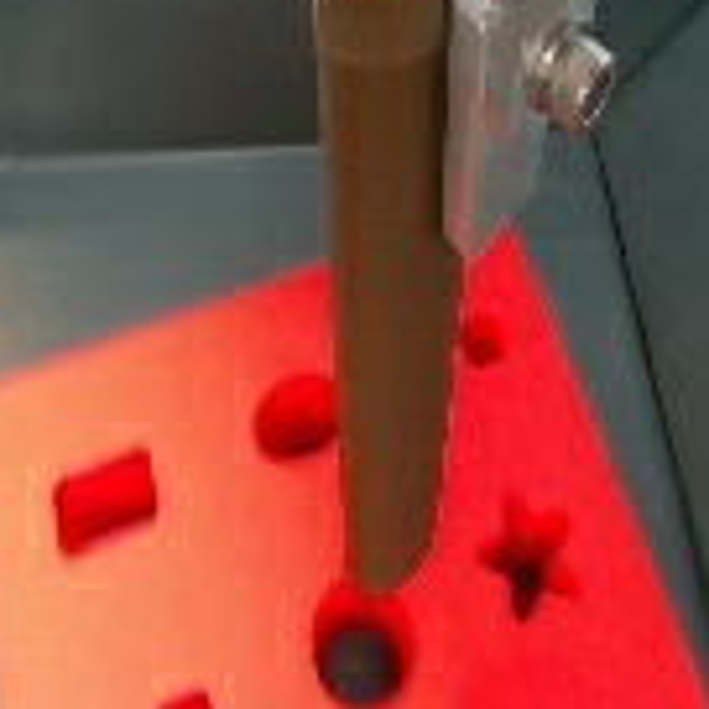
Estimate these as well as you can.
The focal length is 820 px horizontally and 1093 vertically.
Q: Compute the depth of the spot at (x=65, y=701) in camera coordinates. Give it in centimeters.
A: 27.5cm
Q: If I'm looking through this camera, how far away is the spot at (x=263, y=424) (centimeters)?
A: 32.3cm
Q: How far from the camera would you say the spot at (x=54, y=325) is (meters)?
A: 0.383m
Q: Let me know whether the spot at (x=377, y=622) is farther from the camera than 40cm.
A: No
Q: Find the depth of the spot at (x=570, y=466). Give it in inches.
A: 12.4in
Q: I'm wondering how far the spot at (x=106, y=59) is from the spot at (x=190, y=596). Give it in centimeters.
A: 20.9cm
